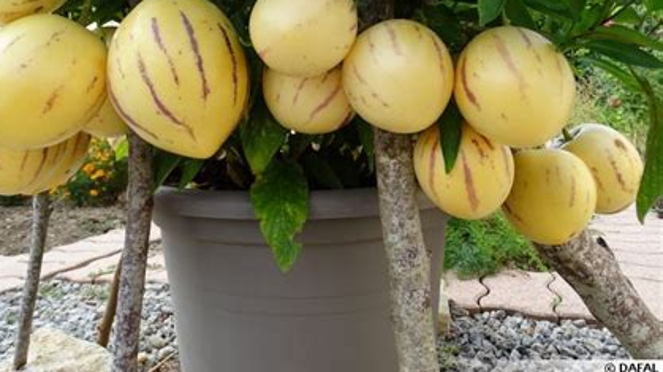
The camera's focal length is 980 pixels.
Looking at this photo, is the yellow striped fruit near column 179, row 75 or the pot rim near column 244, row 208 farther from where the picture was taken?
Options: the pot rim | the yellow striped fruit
the pot rim
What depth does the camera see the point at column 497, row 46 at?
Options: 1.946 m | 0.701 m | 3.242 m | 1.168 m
0.701 m
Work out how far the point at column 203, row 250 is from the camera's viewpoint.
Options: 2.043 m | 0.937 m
0.937 m
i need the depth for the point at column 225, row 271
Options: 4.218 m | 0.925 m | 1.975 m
0.925 m
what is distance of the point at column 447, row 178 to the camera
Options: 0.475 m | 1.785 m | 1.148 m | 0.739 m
0.739 m
